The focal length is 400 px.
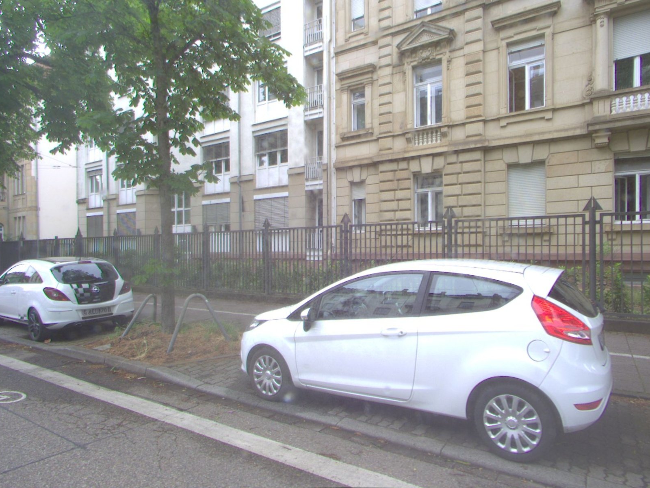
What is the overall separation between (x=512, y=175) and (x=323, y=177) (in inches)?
297

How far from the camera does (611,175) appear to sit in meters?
11.2

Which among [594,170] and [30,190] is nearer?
[594,170]

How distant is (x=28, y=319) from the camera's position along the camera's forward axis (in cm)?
787

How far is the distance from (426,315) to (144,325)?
5076mm

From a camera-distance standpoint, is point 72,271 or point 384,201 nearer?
point 72,271

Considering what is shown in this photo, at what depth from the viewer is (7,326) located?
904 centimetres

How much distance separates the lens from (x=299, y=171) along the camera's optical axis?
1783 centimetres

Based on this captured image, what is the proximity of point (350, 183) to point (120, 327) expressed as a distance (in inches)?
437

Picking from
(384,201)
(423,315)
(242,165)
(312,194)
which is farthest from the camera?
(242,165)

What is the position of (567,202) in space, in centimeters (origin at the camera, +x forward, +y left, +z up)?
(1187, -747, 123)

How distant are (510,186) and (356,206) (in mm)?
6157

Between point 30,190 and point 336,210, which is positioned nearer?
point 336,210

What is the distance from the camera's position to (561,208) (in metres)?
12.0

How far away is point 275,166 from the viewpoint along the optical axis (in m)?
19.0

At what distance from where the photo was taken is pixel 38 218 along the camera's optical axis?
111 feet

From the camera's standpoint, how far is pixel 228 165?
23850mm

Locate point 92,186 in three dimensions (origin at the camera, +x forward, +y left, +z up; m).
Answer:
(28.68, 16.03, 3.80)

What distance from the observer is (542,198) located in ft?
40.9

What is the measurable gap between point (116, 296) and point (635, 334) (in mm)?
9535

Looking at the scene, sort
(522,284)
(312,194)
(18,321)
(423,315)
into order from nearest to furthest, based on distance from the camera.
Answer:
(522,284)
(423,315)
(18,321)
(312,194)

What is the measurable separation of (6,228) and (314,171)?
3246 cm

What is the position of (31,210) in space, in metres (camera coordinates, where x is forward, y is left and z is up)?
(33.71, 23.63, 2.62)
